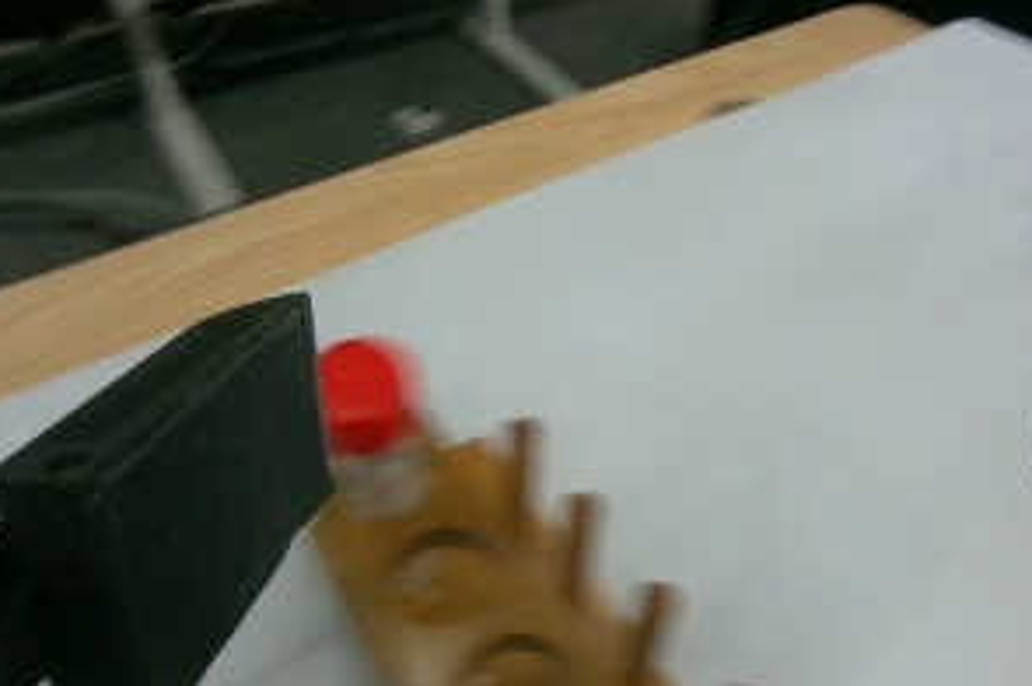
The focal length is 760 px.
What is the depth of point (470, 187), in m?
0.439
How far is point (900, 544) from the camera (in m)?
0.268
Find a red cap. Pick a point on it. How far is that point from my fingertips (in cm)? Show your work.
Where the fingertips would meet: pixel (681, 342), depth ≈ 11.2 cm
Red cap: pixel (369, 383), depth ≈ 14.0 cm
Ahead = object depth − fingertip depth = 14.0 − 11.2 = 2.8 cm
Right of the fingertips ≈ -5.5 cm
Down from the fingertips ≈ 0.9 cm
Distance = √(ahead² + right² + down²) = √(2.8² + (-5.5)² + 0.9²) = 6.2 cm
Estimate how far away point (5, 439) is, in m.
0.274
